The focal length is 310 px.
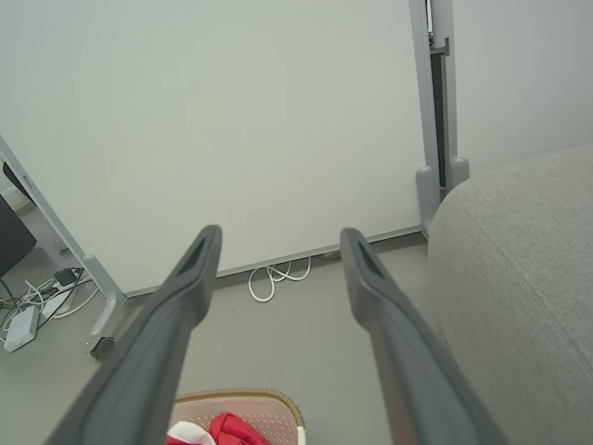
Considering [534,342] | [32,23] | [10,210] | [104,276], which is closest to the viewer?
[534,342]

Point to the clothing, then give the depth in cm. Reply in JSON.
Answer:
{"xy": [230, 429], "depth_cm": 45.1}

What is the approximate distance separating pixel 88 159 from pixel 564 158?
3.012ft

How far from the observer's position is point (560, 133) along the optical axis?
0.680 metres

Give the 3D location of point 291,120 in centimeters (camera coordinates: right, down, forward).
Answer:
(-1.3, -22.6, 66.7)

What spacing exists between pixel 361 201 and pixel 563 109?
47.8cm

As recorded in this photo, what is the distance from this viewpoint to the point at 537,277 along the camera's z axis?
272 millimetres

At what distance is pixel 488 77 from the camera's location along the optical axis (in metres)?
0.623

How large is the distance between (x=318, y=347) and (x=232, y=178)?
1.454ft

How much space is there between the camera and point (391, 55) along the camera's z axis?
23.73 inches

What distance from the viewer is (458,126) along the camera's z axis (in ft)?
2.226

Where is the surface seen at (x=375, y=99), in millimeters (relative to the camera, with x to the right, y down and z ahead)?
(167, -263, 647)

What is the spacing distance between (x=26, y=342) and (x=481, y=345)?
4.417 ft

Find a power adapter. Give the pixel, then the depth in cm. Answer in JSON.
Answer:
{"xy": [21, 324], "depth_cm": 103.0}

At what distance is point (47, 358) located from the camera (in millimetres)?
884

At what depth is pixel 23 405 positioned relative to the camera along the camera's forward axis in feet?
2.459

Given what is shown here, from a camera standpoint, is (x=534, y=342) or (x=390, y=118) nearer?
(x=534, y=342)

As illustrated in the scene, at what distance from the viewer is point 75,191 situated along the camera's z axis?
749 mm

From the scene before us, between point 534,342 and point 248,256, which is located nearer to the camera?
point 534,342
